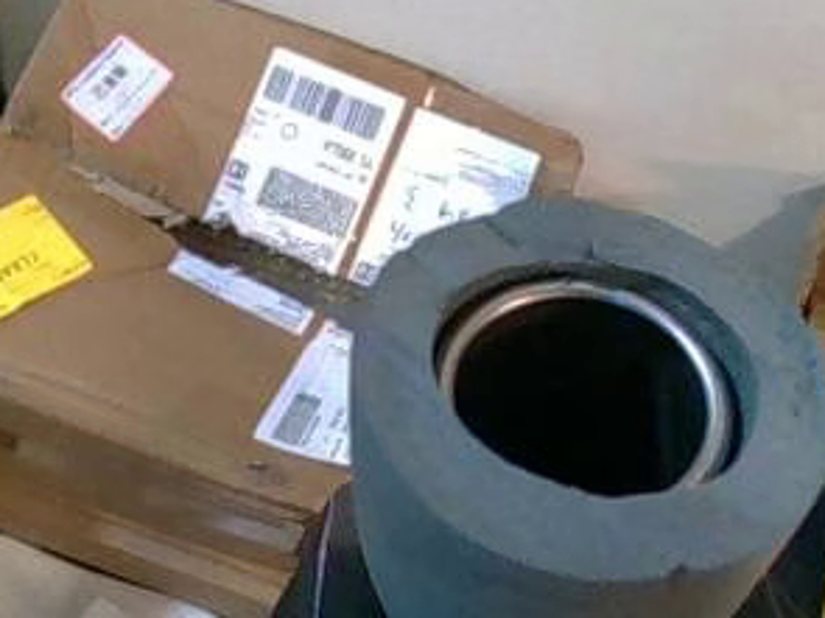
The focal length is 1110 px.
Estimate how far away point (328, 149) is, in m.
0.743
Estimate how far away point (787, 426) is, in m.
0.063
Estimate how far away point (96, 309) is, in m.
0.664
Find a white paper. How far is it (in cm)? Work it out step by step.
Position in the image: (317, 132)
Opposite edges: (271, 244), (341, 73)
Apparent size = √((341 − 271)² + (244 − 73)²) = 185 px
Real size ≈ 12.5 cm
Depth = focal length × real size ÷ apparent size = 1110 × 12.5 ÷ 185 = 75.0 cm
